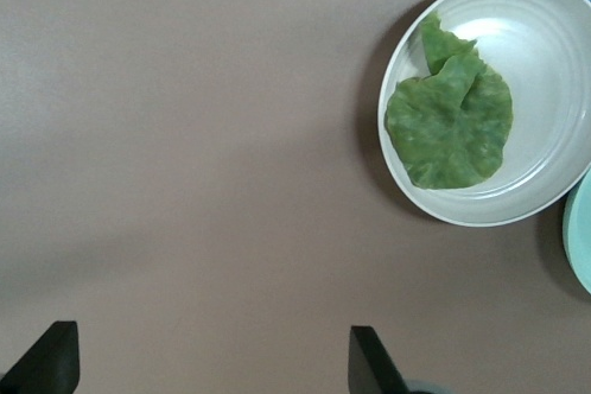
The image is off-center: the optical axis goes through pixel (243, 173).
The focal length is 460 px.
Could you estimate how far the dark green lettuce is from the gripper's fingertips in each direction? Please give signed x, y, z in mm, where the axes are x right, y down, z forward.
(175, -105, 199)

